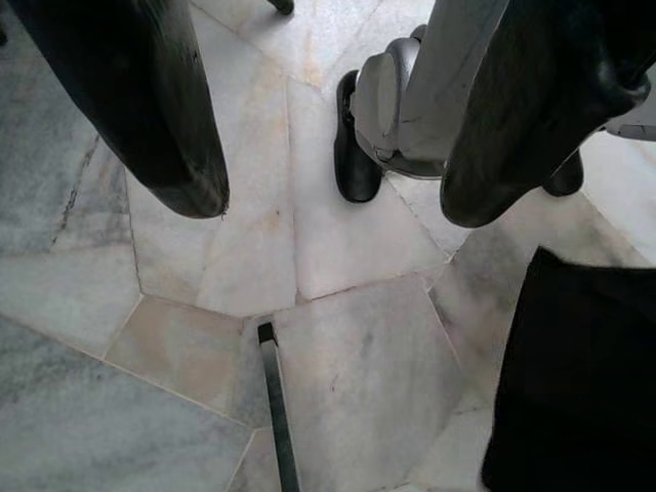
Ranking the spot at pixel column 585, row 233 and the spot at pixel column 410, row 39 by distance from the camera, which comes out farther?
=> the spot at pixel column 585, row 233
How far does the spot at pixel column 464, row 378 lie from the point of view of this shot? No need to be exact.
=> 627 mm
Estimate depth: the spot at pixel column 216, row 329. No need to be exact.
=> 606 mm
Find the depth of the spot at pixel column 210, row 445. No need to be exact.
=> 601 mm
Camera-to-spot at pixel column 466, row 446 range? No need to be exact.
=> 625 mm
